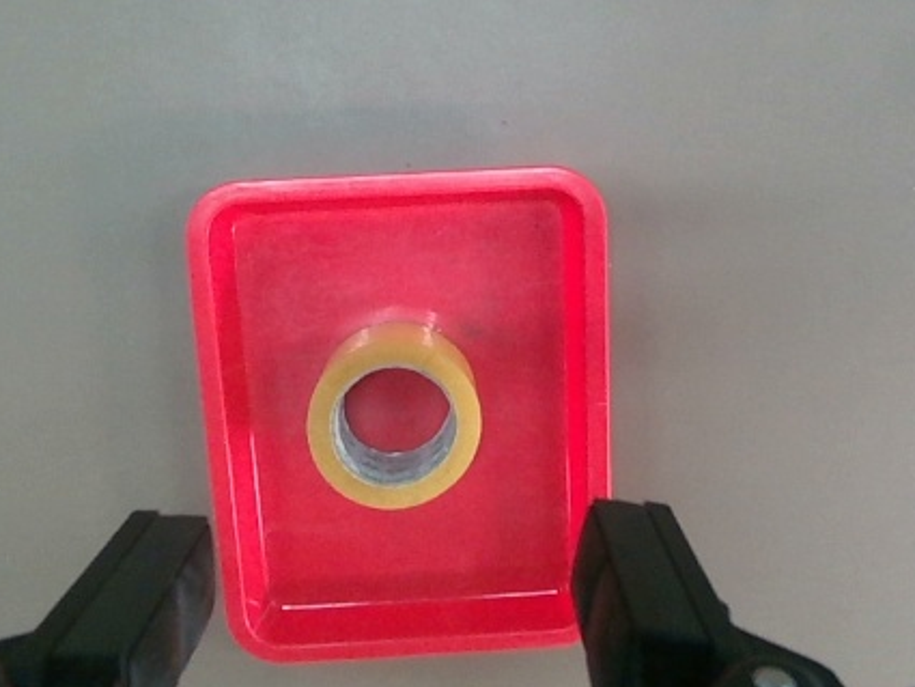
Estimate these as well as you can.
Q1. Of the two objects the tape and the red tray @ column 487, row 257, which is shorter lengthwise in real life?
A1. The tape

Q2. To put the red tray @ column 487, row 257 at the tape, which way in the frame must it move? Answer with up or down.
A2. Down

